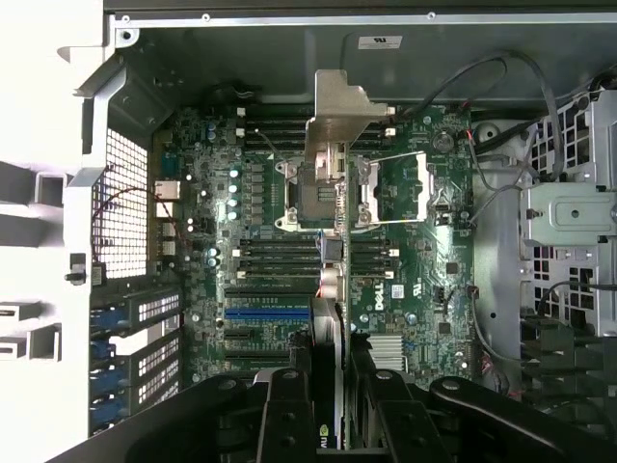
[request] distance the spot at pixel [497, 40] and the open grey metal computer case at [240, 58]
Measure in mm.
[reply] 185mm
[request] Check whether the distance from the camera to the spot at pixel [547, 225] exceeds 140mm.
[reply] yes
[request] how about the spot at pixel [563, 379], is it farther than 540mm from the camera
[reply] no
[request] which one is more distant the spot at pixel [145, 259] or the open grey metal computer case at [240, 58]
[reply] the spot at pixel [145, 259]
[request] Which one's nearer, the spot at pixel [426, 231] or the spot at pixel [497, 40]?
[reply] the spot at pixel [497, 40]
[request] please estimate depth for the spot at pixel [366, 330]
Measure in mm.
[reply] 367mm
